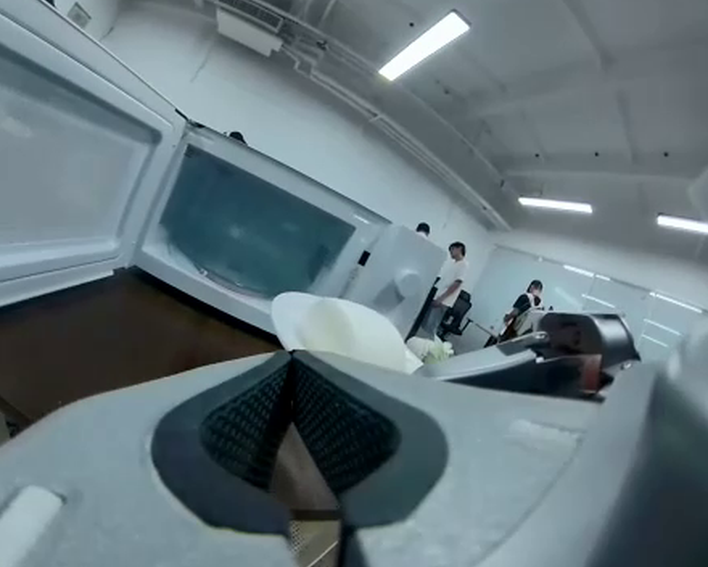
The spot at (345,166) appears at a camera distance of 3.53 m.
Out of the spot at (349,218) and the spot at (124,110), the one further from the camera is the spot at (349,218).
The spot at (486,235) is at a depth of 5.17 m.
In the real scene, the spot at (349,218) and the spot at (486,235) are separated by 5.71 m, point to point.
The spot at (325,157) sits 3.36 m from the camera.
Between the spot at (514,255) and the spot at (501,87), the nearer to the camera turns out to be the spot at (501,87).
